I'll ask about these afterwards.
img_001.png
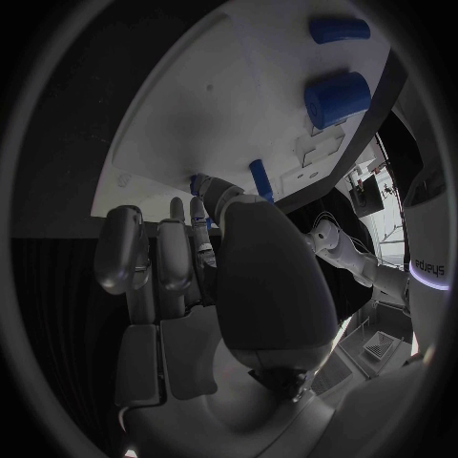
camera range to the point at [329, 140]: 0.12m
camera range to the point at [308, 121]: 0.11m
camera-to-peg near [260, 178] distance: 0.13m
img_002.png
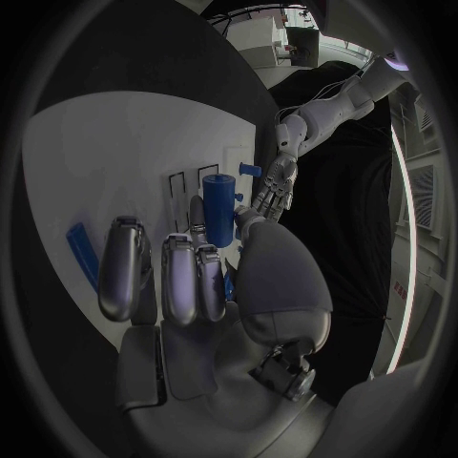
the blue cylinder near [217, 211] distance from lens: 0.12m
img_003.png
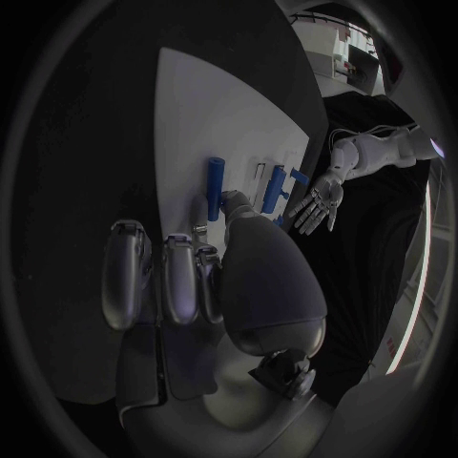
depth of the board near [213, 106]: 0.07m
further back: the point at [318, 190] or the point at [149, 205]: The point at [318, 190]
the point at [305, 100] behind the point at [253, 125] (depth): 0.04m
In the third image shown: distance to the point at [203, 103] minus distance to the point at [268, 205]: -0.12m
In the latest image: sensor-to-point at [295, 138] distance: 0.18m
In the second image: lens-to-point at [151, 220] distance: 0.12m
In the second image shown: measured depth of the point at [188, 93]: 0.11m
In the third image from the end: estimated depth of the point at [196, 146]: 0.09m
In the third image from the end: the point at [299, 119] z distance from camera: 0.11m
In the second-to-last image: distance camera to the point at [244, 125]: 0.24m
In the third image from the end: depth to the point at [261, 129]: 0.10m
